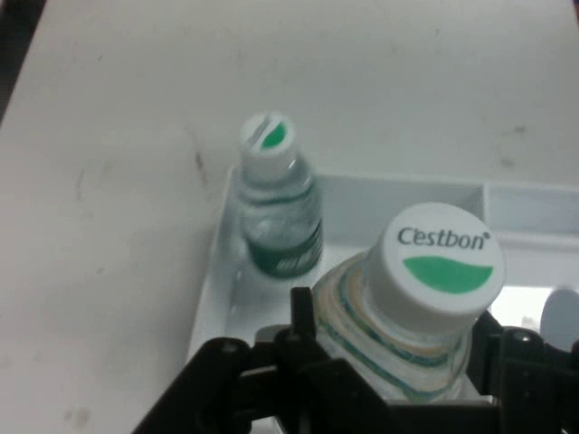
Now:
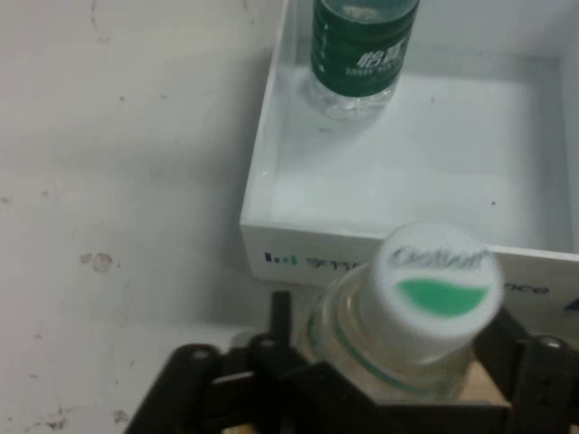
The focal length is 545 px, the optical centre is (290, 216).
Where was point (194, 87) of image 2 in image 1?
[159, 258]
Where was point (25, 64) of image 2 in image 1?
[23, 239]
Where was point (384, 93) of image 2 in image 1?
[308, 273]
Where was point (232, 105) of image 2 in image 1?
[190, 274]
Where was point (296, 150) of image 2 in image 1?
[239, 316]
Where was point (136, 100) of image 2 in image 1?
[111, 271]
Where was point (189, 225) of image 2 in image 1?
[149, 387]
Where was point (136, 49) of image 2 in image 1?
[113, 223]
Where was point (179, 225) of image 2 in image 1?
[141, 387]
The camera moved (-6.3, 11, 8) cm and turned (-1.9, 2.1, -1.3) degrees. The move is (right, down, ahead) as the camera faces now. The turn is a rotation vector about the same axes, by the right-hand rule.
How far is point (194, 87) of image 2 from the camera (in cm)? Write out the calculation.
Match in image 1: (159, 258)
Lens distortion: small
With the camera's turn undone = (159, 258) rotated by (1.9, -2.1, 1.3) degrees = (137, 237)
Parallax in y = 237 - 87 = 150 px
Pixels from centre = 237 - 216 = 21 px
Depth = (focal length * move down - pixels from centre * move ahead) / parallax = (545 * 11 - 21 * 8) / 150 = (5995 - 168) / 150 = 5827 / 150 = 38.8 cm
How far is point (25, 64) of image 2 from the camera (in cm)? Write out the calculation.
Match in image 1: (23, 239)
Lens distortion: small
With the camera's turn undone = (23, 239) rotated by (1.9, -2.1, 1.3) degrees = (-2, 215)
Parallax in y = 215 - 64 = 151 px
Pixels from centre = 215 - 216 = -1 px
Depth = (focal length * move down - pixels from centre * move ahead) / parallax = (545 * 11 - (-1) * 8) / 151 = (5995 - (-8)) / 151 = 6003 / 151 = 39.8 cm
